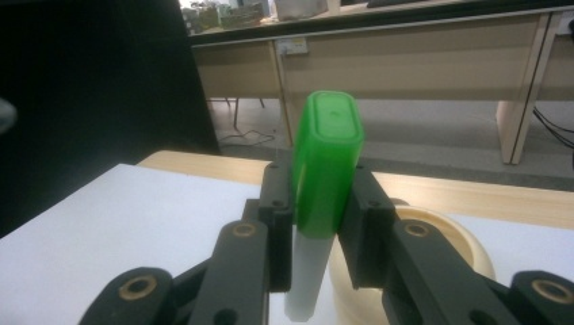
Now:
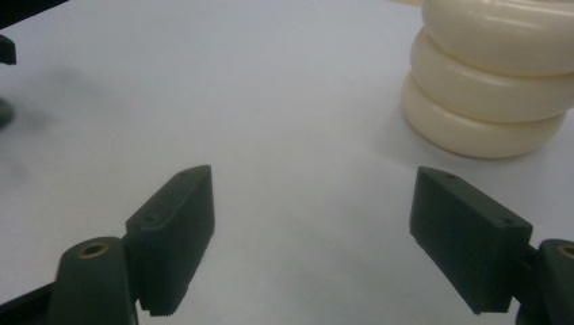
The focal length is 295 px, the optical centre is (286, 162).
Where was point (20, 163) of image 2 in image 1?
out of view
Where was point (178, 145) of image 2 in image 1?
out of view
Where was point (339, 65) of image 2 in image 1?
hidden
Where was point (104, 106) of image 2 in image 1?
out of view
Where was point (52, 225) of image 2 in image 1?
out of view
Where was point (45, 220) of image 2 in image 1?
out of view
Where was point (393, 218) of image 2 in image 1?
out of view
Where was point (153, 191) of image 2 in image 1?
out of view
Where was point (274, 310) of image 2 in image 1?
out of view
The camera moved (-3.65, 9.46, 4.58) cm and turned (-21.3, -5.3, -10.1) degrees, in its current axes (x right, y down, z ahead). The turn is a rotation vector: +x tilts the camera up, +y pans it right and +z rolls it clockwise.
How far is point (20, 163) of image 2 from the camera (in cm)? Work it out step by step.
Same point in image 1: out of view, so can't triangulate
Depth ≈ 24.6 cm
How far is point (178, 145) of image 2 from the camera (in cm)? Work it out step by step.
Same point in image 1: out of view, so can't triangulate
Depth ≈ 24.2 cm
